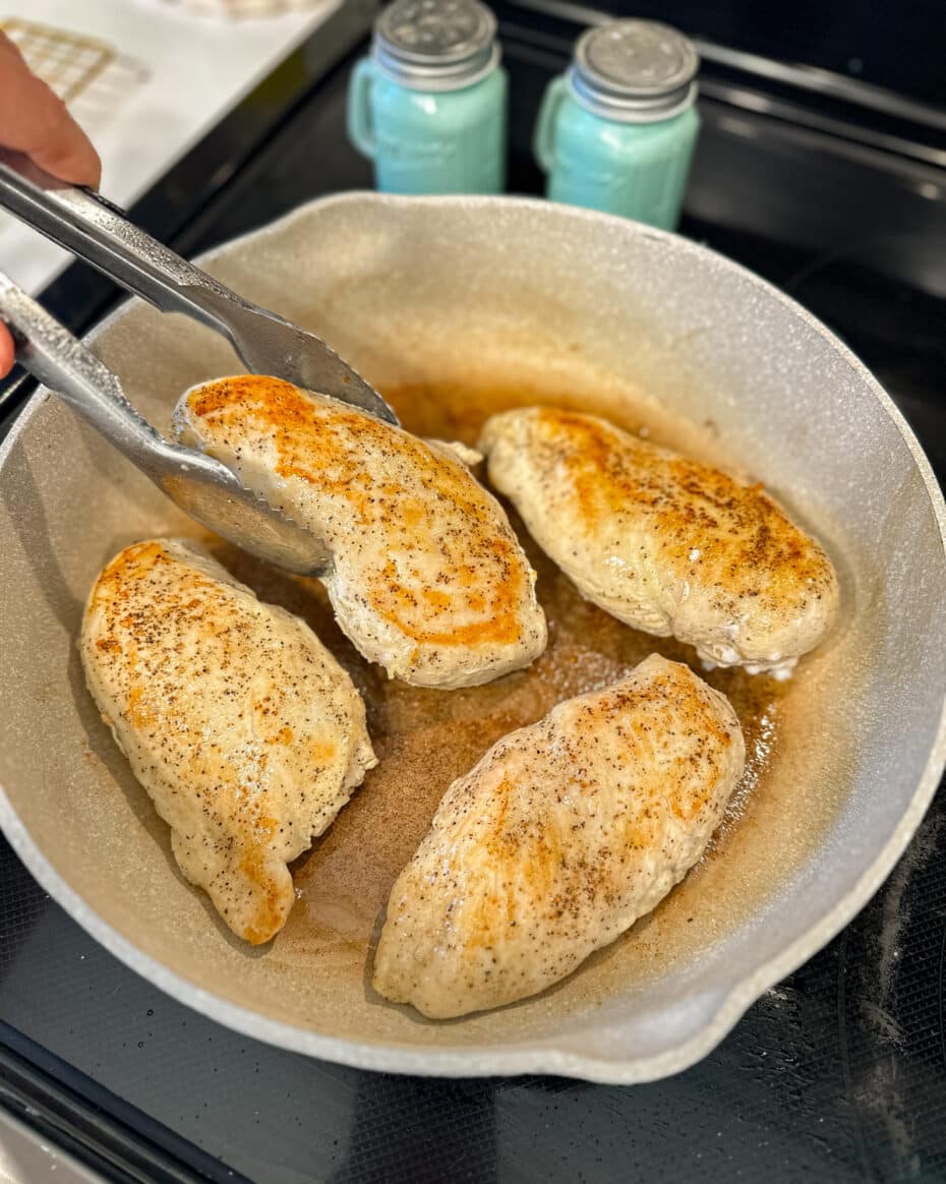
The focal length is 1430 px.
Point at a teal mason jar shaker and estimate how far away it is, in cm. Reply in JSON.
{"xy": [622, 122], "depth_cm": 60.7}
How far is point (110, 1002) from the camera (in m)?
0.504
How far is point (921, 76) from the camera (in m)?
0.688
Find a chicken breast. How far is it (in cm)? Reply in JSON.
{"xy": [223, 723], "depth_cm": 50.9}
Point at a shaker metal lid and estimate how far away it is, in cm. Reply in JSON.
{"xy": [634, 71], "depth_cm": 60.0}
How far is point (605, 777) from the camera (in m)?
0.501
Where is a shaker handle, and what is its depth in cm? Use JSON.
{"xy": [361, 108], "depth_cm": 66.9}
